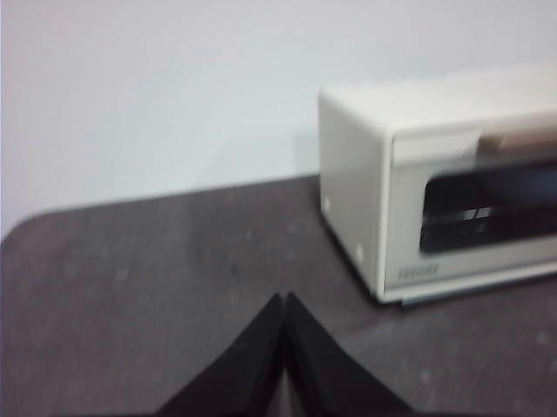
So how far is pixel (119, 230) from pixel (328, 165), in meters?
0.348 meters

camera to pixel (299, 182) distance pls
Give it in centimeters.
74.3 centimeters

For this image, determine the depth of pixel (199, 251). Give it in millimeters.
550 millimeters

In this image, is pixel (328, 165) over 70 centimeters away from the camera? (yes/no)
no

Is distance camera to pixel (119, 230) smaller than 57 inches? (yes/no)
yes

